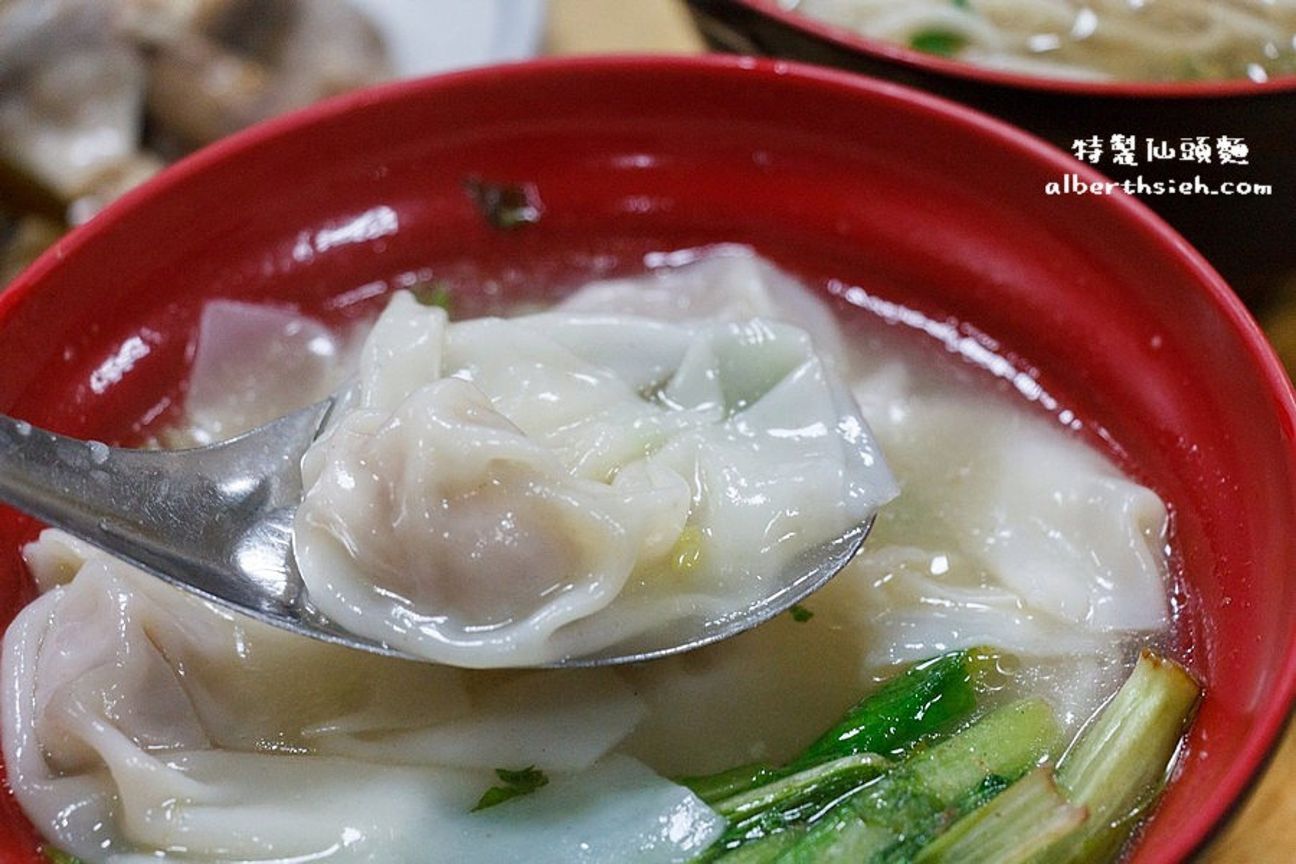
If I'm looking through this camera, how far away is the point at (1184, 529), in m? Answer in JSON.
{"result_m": 0.232}
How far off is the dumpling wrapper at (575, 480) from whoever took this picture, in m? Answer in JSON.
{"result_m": 0.217}
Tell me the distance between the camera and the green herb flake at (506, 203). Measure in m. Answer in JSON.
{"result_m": 0.270}
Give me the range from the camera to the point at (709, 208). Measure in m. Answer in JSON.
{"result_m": 0.270}
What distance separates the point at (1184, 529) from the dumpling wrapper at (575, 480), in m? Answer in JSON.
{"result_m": 0.073}
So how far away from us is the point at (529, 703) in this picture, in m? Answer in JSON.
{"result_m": 0.223}
